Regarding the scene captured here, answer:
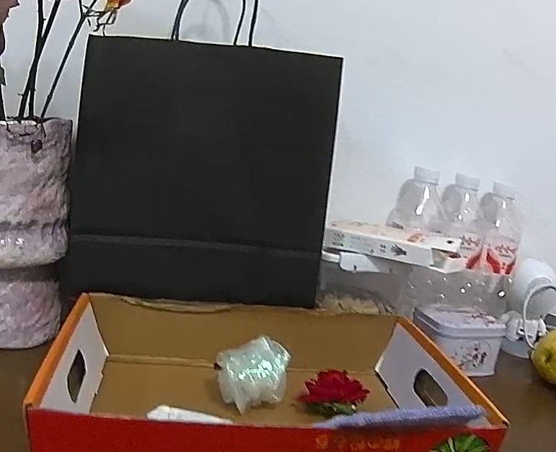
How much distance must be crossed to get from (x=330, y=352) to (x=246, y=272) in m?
0.122

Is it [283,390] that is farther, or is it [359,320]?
[359,320]

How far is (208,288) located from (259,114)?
182mm

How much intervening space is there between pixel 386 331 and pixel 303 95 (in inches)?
10.18

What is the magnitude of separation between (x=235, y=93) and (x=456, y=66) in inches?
13.08

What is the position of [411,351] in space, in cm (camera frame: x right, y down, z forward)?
(13.4, 12.0, 51.3)

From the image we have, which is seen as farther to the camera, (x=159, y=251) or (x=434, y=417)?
(x=159, y=251)

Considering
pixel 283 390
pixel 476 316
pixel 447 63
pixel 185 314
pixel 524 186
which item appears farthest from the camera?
pixel 524 186

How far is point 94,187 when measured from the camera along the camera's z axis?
0.505m

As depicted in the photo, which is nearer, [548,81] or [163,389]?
[163,389]

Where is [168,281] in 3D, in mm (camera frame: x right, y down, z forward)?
(-110, 55, 533)

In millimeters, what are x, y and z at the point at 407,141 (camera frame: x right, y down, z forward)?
(168, -113, 682)

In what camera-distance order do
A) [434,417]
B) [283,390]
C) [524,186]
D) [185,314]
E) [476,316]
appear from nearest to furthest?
[434,417], [283,390], [185,314], [476,316], [524,186]

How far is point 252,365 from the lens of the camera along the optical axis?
442 millimetres

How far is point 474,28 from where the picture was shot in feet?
2.196

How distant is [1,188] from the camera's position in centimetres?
46.7

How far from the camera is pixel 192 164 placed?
1.712 feet

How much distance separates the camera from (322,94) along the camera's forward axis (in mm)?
524

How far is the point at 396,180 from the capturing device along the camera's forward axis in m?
0.689

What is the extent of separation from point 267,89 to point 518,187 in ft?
1.367

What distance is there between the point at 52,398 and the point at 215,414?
16.2cm

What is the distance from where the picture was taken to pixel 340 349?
1.818ft

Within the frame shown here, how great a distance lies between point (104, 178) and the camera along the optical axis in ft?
1.662
